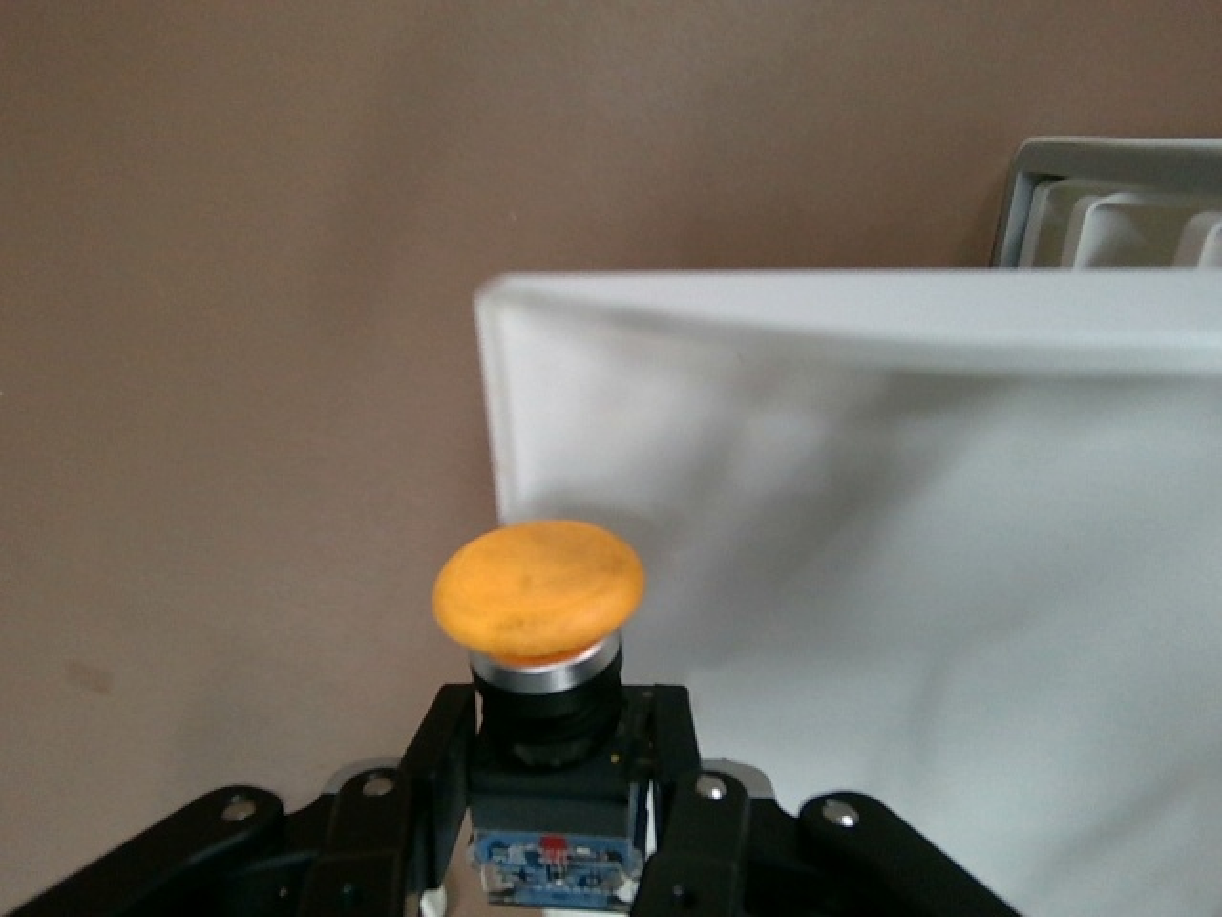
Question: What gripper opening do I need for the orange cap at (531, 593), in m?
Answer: 0.039 m

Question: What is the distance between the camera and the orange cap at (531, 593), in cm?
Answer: 13.2 cm

